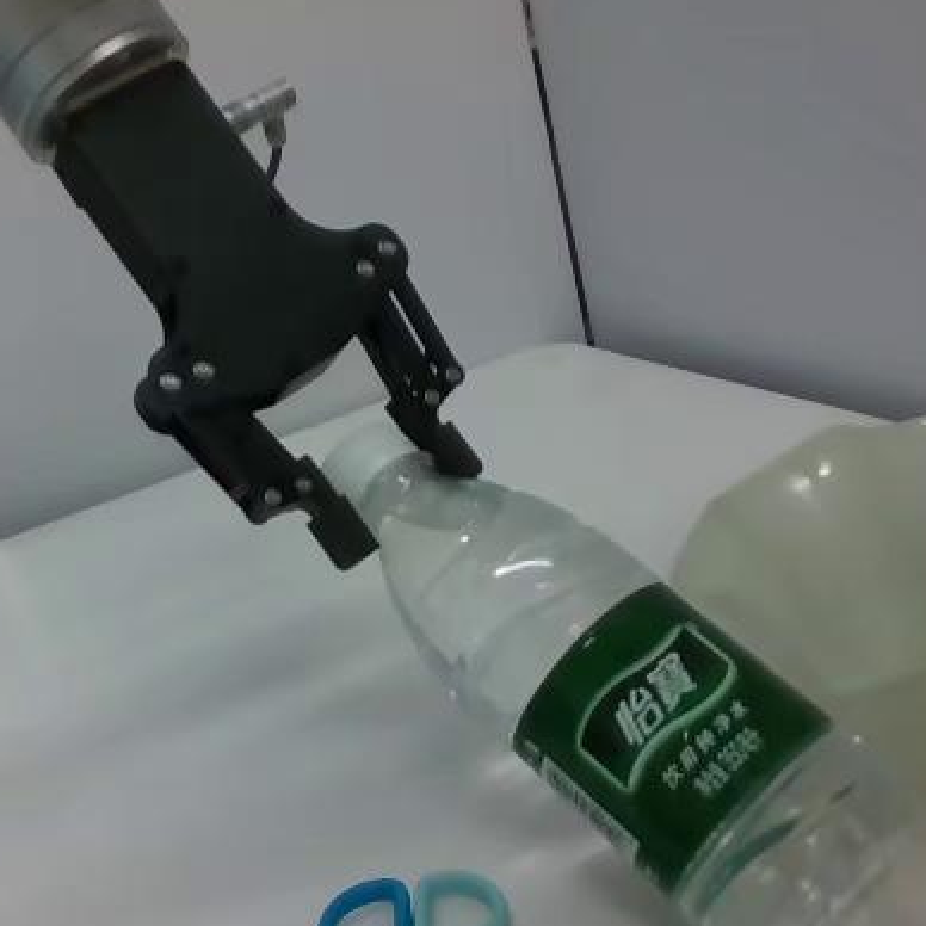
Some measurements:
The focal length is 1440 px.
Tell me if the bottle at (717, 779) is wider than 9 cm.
no

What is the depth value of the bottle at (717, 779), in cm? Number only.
33.6

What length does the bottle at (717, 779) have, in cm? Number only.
18.9

